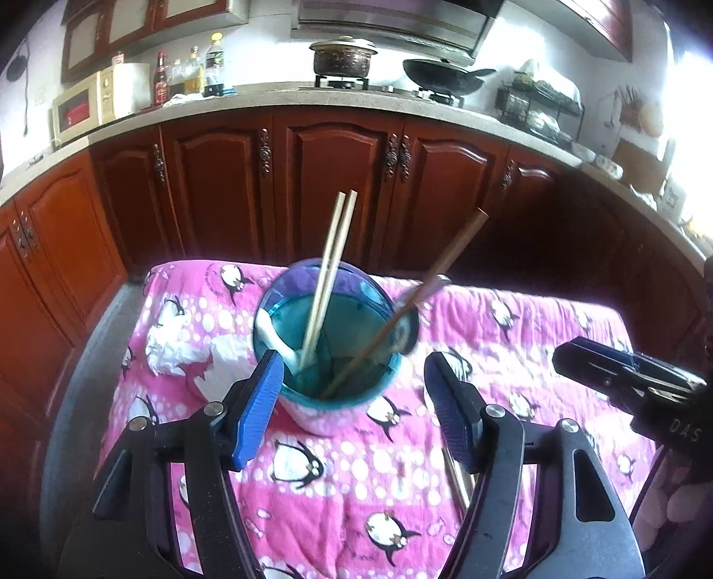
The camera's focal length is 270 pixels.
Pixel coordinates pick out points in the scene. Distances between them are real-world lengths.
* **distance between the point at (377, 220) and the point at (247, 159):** 0.493 m.
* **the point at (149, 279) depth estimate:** 0.354 m.
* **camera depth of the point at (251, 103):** 0.624 m.
